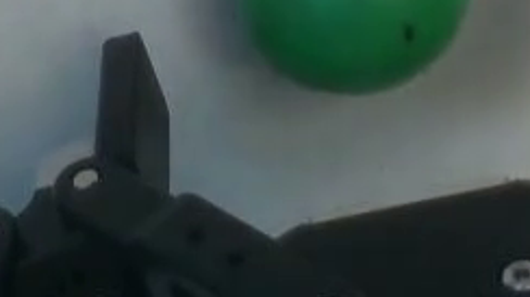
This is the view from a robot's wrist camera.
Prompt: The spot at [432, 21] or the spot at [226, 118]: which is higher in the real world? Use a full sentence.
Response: Of the spot at [432, 21] and the spot at [226, 118], the spot at [432, 21] is higher.

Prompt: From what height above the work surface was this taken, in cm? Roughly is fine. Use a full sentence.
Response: The camera is 23 cm above the work surface.

